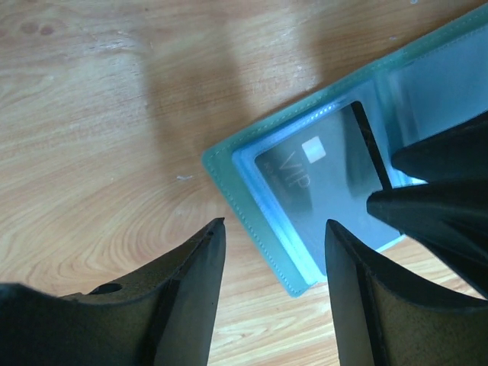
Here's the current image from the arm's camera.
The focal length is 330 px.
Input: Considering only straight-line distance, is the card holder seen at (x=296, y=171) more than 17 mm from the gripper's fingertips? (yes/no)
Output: Yes.
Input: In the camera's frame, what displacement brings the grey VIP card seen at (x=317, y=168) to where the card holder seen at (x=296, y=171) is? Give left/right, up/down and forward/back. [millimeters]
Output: Left by 10 mm, down by 2 mm and back by 1 mm.
